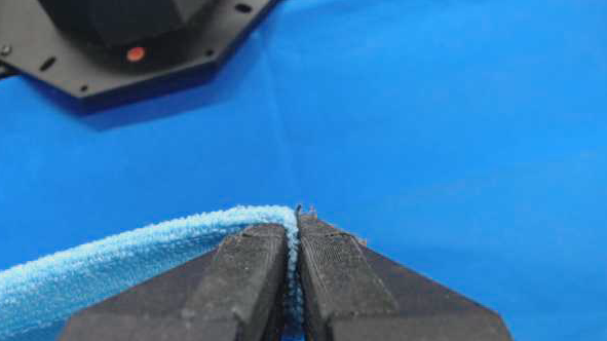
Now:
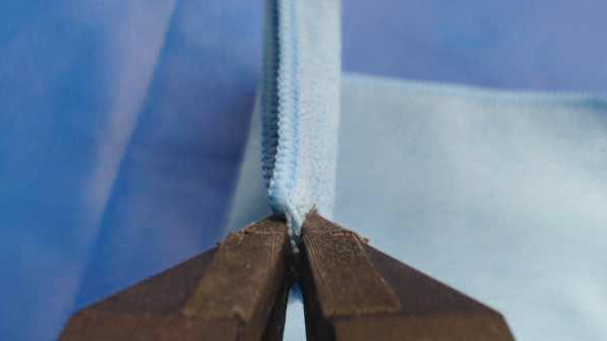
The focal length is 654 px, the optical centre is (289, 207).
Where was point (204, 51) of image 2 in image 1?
out of view
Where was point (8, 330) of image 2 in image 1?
out of view
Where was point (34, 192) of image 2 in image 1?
out of view
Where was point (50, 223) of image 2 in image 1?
out of view
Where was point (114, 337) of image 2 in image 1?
on the gripper
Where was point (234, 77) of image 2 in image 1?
out of view
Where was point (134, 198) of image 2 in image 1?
out of view
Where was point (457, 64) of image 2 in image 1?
out of view
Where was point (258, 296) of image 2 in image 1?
on the gripper
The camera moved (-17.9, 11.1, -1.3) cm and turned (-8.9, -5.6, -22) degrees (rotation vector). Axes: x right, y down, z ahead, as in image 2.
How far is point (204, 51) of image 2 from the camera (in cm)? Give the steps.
Match in image 1: out of view, so can't triangulate
Depth by eye ≈ 27.4 cm
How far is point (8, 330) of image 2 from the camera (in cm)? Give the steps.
Match in image 1: out of view, so can't triangulate
Depth by eye ≈ 22.7 cm
